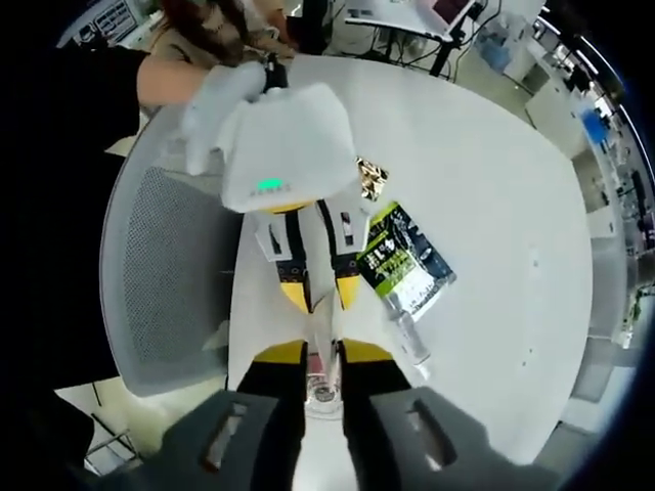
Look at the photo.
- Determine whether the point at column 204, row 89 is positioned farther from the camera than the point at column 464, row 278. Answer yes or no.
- No.
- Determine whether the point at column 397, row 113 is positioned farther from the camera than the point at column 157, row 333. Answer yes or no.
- Yes.
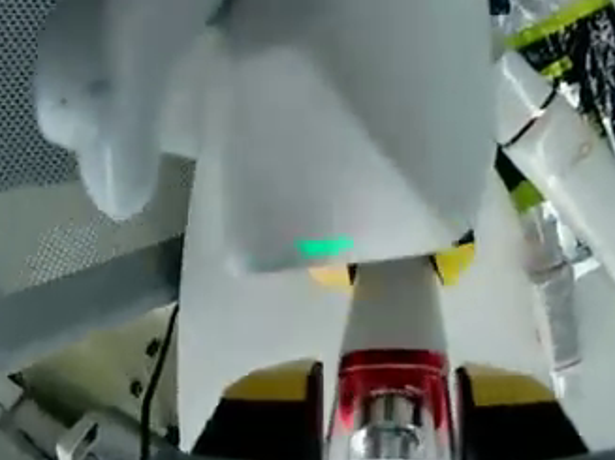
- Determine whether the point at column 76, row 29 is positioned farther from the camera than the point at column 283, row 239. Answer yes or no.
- No.
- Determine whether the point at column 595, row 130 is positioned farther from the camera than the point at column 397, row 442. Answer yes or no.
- Yes.
